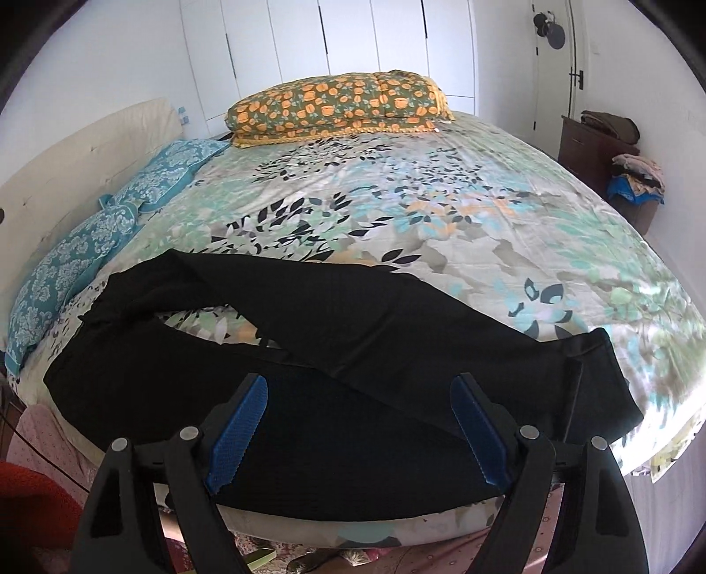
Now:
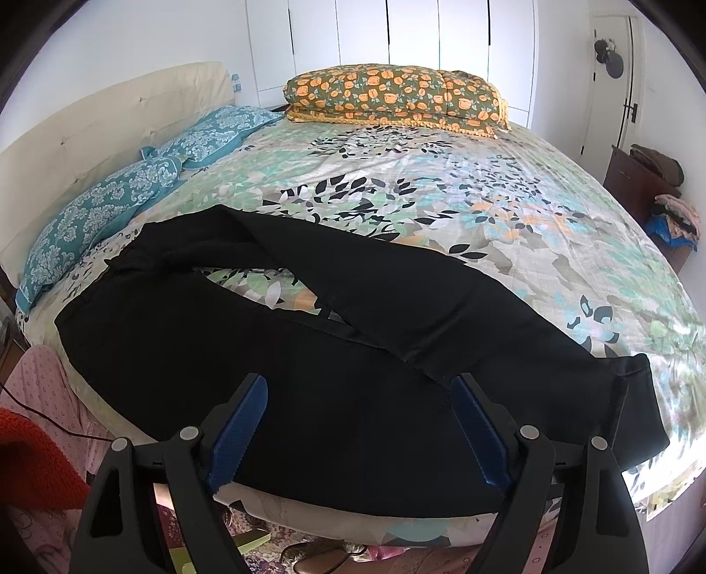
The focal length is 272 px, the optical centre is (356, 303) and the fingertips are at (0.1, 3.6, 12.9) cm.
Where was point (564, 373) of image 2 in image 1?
[504, 366]
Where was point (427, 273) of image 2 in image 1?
[352, 288]
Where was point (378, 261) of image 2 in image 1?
[307, 284]
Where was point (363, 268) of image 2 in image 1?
[294, 293]
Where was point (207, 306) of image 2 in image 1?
[168, 349]
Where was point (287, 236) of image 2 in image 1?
[227, 273]
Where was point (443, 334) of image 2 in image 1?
[368, 346]
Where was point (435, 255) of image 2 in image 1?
[359, 269]
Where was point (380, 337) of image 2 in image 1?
[311, 357]
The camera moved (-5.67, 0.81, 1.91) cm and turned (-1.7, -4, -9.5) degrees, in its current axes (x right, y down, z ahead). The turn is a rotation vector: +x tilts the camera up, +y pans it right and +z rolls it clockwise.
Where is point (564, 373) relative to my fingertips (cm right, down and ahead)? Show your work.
Same point in image 1: (504, 366)
Lens distortion: too large to triangulate
Estimated depth ≈ 20.3 cm
Right of the camera ≈ 20.5 cm
Down from the camera ≈ 6.9 cm
Offset = (right, down, depth) - fingertips = (20.5, 6.9, 20.3) - (0.1, 3.6, 12.9) = (20.4, 3.3, 7.4) cm
Would the fingertips close on that exact spot? no
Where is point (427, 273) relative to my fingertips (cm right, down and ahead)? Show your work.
Same point in image 1: (352, 288)
Lens distortion: small
Corrected for the turn = (352, 288) rotated by (1.7, 4, 9.5) degrees = (374, 281)
Parallax in x = 374 - 427 = -53 px
Pixels from centre = 374 - 356 = 18 px
Depth = (focal length * move right - pixels from centre * move ahead) / parallax = (272 * (-5.67) - 18 * 1.91) / (-53) = (-1542.24 - 34.38) / (-53) = -1576.62 / (-53) = 29.7 cm
Right of the camera ≈ 7.9 cm
Down from the camera ≈ -3.3 cm
Offset = (right, down, depth) - fingertips = (7.9, -3.3, 29.7) - (0.1, 3.6, 12.9) = (7.8, -6.9, 16.8) cm
Would the fingertips close on that exact spot? no
